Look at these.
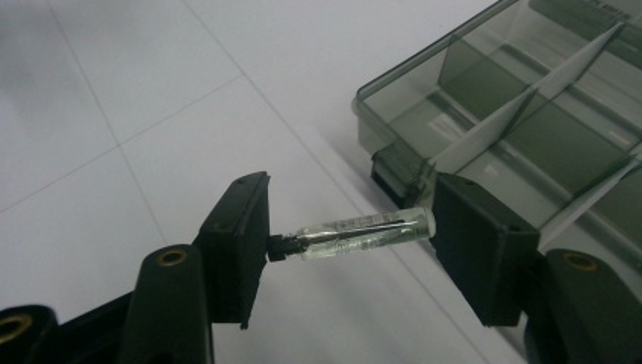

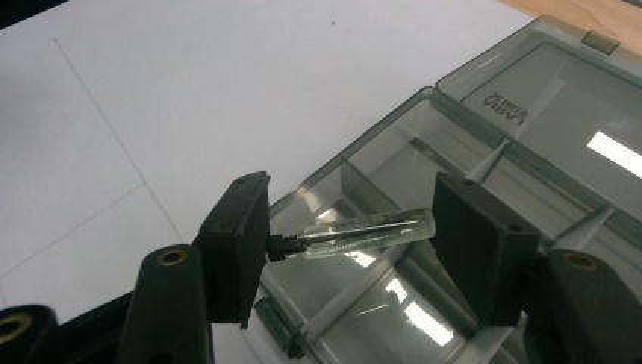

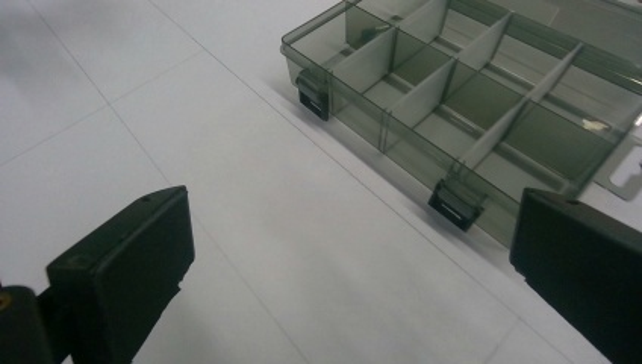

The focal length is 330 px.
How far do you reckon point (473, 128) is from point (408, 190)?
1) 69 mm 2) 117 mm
1

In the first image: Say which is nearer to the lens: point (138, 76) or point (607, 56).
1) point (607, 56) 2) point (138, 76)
1

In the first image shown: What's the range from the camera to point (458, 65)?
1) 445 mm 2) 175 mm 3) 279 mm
2

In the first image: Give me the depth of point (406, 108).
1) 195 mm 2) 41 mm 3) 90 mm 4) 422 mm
1

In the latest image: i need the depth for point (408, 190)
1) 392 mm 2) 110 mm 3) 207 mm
3

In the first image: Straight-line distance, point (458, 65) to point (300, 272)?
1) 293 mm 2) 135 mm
2

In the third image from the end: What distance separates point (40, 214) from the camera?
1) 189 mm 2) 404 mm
1

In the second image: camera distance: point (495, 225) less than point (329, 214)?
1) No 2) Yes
2

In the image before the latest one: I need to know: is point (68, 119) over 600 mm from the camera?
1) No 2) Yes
1

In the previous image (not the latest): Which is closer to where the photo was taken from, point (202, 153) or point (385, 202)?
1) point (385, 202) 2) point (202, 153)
1

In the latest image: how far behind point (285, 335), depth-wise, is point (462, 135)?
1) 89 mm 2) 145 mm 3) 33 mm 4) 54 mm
4

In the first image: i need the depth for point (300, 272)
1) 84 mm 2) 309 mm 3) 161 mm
3

